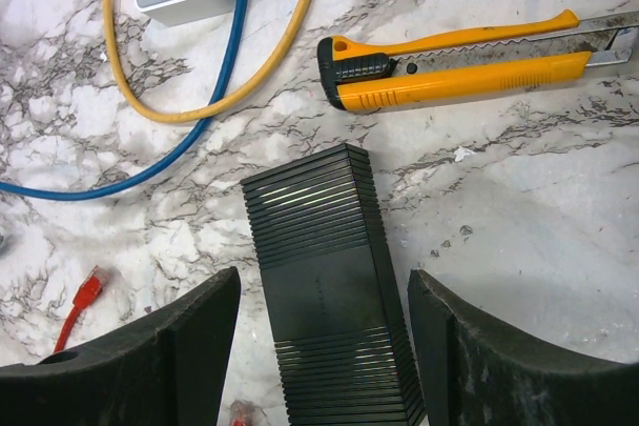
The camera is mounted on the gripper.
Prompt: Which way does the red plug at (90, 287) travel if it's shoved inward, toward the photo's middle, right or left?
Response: right

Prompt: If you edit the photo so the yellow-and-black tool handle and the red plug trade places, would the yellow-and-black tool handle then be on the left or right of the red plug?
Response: left

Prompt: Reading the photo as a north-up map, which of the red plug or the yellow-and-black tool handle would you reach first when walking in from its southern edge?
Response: the red plug

